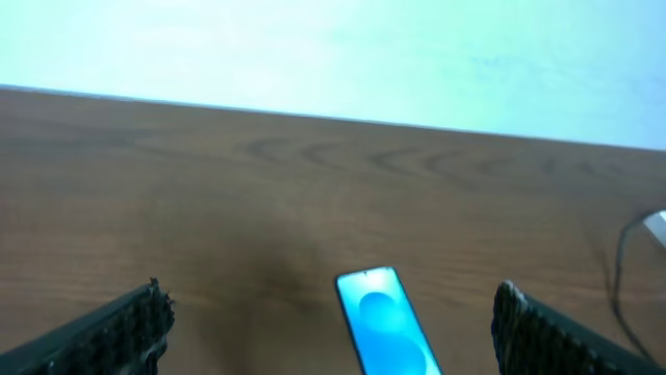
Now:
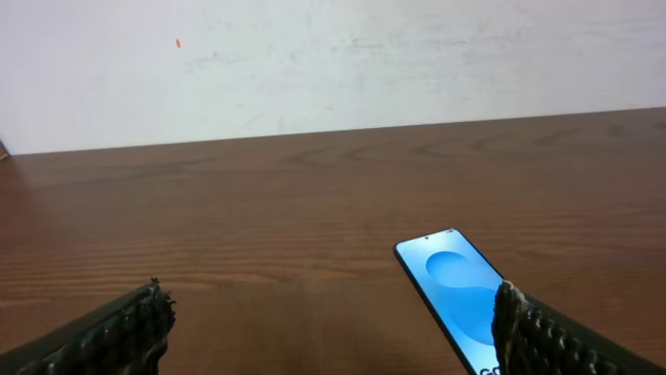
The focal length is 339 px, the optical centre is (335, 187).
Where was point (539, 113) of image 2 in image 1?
[494, 130]
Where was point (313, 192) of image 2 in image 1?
[267, 197]
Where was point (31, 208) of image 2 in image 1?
out of view
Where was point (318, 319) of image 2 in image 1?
[258, 352]
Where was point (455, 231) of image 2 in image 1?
[391, 270]
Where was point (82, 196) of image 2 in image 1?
[4, 161]
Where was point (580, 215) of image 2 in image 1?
[496, 261]
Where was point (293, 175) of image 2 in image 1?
[249, 170]
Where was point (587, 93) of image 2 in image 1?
[540, 121]
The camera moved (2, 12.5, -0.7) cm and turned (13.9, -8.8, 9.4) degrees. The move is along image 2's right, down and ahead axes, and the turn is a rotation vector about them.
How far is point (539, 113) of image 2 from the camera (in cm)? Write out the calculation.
Same point in image 1: (494, 130)
Lens distortion: small
Corrected for the turn = (494, 130) rotated by (-13.9, 8.8, -9.4) degrees = (553, 180)
Parallax in y = 180 - 113 = 67 px
Pixels from centre = 180 - 187 = -7 px
Depth = (focal length × move down - pixels from centre × move ahead) / parallax = (339 × 12.5 - (-7) × (-0.7)) / 67 = (4237.5 - 4.9) / 67 = 4232.6 / 67 = 63.2 cm
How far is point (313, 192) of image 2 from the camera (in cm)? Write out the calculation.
Same point in image 1: (267, 197)
Lens distortion: small
Corrected for the turn = (267, 197) rotated by (-13.9, 8.8, -9.4) degrees = (328, 288)
Parallax in y = 288 - 192 = 96 px
Pixels from centre = 288 - 187 = 101 px
Depth = (focal length × move down - pixels from centre × move ahead) / parallax = (339 × 12.5 - 101 × (-0.7)) / 96 = (4237.5 - (-70.7)) / 96 = 4308.2 / 96 = 44.9 cm
